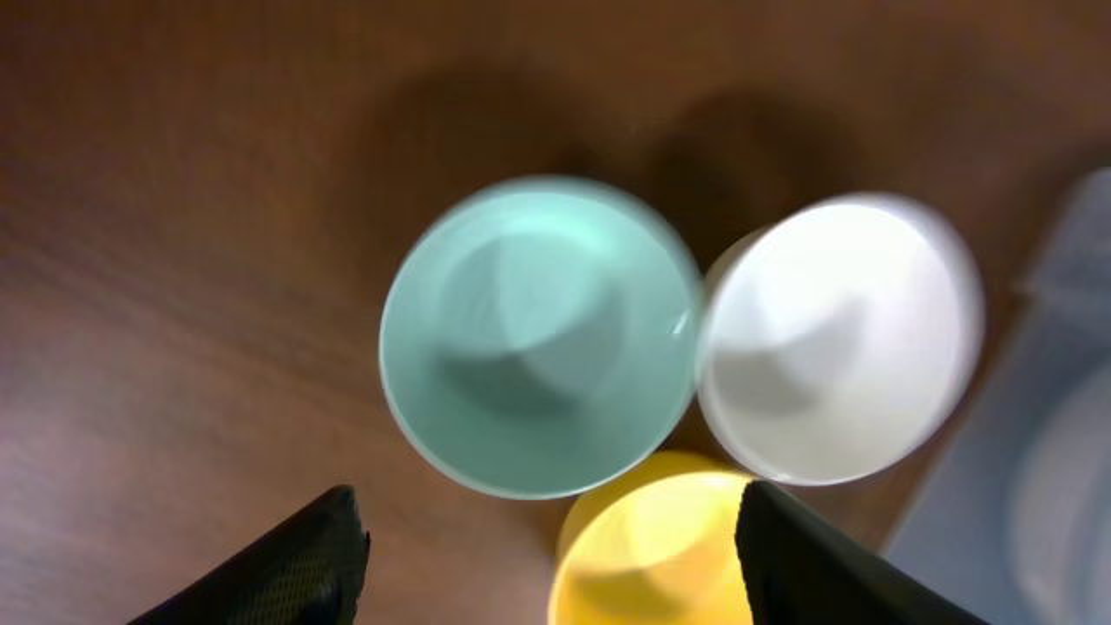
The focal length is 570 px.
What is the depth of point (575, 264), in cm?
25.5
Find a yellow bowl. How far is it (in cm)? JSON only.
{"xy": [650, 566], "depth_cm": 29.0}
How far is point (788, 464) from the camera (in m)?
0.254
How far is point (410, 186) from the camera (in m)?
0.240
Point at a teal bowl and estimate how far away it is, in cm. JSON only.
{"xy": [539, 339], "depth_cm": 26.0}
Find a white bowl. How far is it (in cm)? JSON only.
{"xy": [842, 332], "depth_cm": 28.0}
